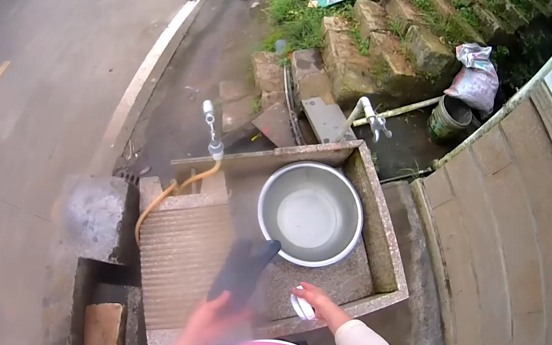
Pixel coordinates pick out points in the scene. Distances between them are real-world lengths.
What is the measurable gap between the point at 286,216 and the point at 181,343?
2.116 feet

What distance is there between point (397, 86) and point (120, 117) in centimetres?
231.6

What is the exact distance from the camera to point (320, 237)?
997mm

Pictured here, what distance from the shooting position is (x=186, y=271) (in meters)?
0.741

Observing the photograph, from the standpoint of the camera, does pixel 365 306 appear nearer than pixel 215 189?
Yes

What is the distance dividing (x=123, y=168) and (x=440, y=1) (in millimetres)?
3128

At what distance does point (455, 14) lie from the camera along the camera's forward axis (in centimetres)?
176.9

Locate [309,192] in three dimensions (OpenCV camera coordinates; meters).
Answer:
(0.124, 0.075, 1.025)

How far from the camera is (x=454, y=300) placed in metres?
1.244

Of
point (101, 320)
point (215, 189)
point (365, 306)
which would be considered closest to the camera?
point (101, 320)

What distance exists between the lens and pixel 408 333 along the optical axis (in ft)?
4.275

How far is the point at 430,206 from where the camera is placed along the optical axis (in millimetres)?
1523

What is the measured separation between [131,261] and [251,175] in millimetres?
506

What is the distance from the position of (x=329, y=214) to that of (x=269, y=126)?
131.2cm

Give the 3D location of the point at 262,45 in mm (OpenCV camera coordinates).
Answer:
(-109, -1243, 2553)

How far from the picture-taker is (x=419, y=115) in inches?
85.71

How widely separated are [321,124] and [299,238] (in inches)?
46.21

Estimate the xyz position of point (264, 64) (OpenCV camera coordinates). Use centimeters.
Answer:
(-9.2, -94.7, 235.1)

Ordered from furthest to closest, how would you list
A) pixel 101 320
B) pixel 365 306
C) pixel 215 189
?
1. pixel 215 189
2. pixel 365 306
3. pixel 101 320

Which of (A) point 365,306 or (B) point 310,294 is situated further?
(A) point 365,306

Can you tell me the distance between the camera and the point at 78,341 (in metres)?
0.540

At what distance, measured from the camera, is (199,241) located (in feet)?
2.622

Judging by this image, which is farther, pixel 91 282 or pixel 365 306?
pixel 365 306
